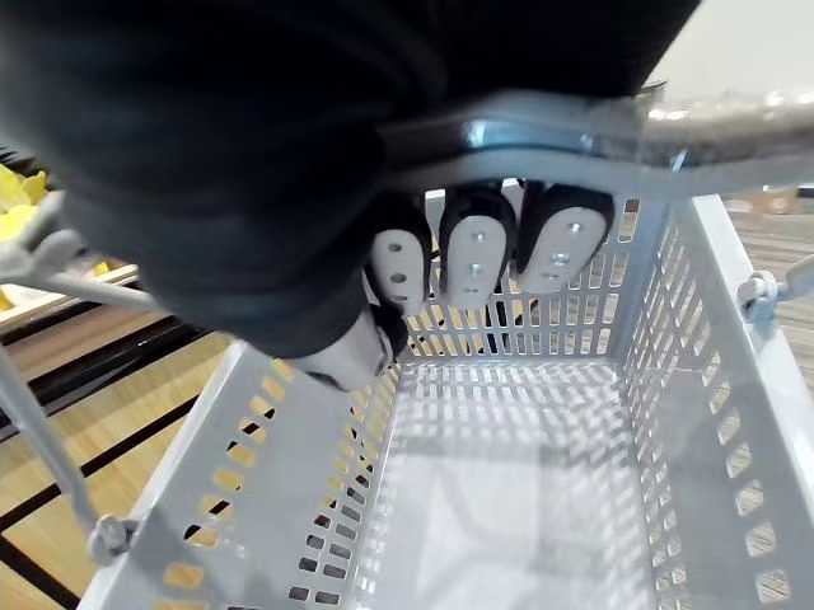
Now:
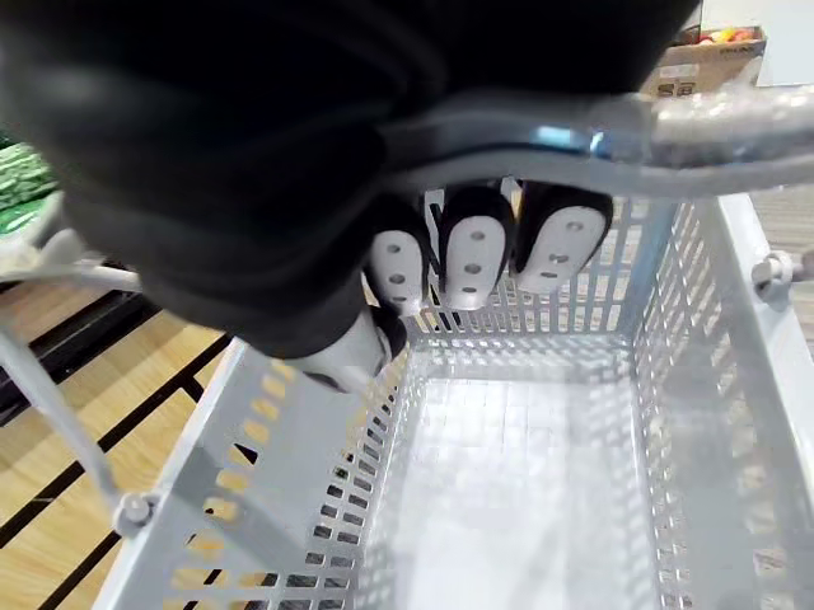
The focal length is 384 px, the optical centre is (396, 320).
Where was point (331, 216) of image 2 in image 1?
on the gripper
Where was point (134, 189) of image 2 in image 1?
on the gripper
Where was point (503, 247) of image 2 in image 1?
on the gripper
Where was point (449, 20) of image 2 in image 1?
on the gripper
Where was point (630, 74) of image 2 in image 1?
on the gripper
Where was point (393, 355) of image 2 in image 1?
on the gripper
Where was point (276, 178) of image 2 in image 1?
on the gripper
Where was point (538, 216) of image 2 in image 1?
on the gripper
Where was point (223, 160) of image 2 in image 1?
on the gripper
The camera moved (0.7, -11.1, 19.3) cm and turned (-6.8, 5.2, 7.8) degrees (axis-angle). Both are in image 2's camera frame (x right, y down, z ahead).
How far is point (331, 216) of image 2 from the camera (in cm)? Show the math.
In image 1: it moves with the camera, so can't triangulate
Depth ≈ 5.9 cm
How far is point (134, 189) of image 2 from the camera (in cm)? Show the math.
In image 1: it moves with the camera, so can't triangulate
Depth ≈ 4.9 cm
